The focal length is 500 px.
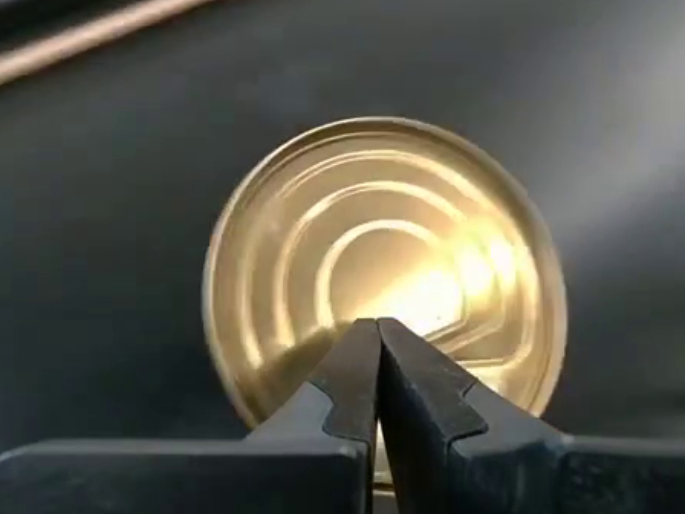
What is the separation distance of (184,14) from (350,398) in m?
0.136

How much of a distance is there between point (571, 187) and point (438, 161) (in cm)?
8.4

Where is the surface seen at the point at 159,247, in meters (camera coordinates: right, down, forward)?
(-0.051, -0.003, 0.136)

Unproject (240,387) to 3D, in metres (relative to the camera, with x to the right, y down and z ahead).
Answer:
(-0.022, 0.028, 0.107)

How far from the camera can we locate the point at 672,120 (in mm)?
198

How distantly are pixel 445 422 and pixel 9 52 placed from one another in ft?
0.491

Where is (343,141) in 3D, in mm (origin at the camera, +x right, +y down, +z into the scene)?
(0, -26, 113)

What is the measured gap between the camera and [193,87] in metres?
0.148

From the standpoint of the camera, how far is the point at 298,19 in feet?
0.534

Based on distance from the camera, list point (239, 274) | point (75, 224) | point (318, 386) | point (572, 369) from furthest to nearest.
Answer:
point (572, 369)
point (75, 224)
point (239, 274)
point (318, 386)

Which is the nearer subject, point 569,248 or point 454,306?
point 454,306

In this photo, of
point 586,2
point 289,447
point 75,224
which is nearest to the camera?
point 289,447

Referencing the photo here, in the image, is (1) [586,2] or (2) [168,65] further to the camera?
(1) [586,2]

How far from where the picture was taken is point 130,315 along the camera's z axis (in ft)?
0.428

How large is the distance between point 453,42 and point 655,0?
104 mm

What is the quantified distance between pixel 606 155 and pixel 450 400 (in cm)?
15.4

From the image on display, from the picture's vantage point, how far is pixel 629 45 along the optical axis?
20.1 cm

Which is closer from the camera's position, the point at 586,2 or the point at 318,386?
the point at 318,386

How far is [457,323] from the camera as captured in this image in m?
0.114

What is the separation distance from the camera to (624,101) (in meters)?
0.193

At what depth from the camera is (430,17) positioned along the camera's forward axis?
177 millimetres

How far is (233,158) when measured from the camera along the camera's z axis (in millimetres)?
147
